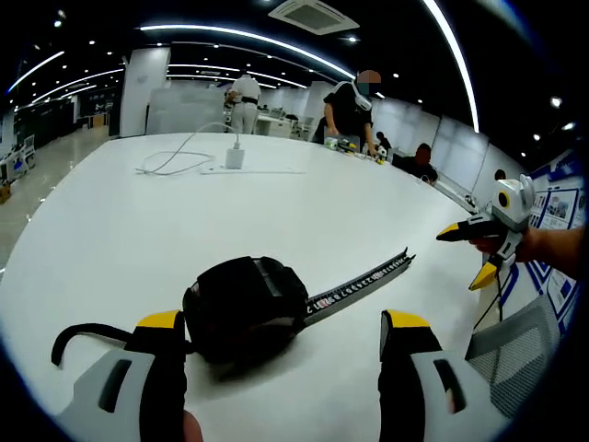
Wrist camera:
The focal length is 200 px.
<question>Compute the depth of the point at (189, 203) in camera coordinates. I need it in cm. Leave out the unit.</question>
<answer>30.1</answer>
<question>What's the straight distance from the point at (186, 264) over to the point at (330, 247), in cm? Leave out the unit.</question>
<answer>20.5</answer>
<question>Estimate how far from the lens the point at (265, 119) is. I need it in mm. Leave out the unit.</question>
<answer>2952</answer>
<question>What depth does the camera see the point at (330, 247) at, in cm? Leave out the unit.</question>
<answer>29.4</answer>
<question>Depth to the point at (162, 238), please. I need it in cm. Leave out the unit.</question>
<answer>21.9</answer>
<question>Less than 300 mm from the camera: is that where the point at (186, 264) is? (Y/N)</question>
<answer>Y</answer>
